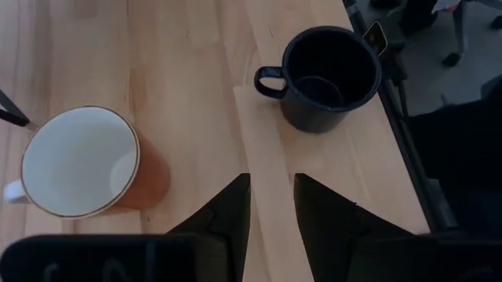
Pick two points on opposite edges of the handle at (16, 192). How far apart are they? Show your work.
True size: about 2.0 cm
Edges: (16, 180), (16, 203)
Apparent size = 203 - 180 = 23 px
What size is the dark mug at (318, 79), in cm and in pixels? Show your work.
True size: about 12.1 cm
Edges: (282, 112), (363, 40)
Apparent size = sqrt((363 - 282)^2 + (112 - 40)^2) = 108 px
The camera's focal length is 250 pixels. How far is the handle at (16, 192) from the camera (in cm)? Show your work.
Distance = focal length * true size / apparent size = 250 * 2.0 / 23 = 21.7 cm
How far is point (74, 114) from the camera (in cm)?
21.2
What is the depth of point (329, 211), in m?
0.070
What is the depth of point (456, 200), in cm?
30.7
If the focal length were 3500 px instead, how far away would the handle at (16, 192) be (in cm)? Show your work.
Distance = focal length * true size / apparent size = 3500 * 2.0 / 23 = 304.3 cm
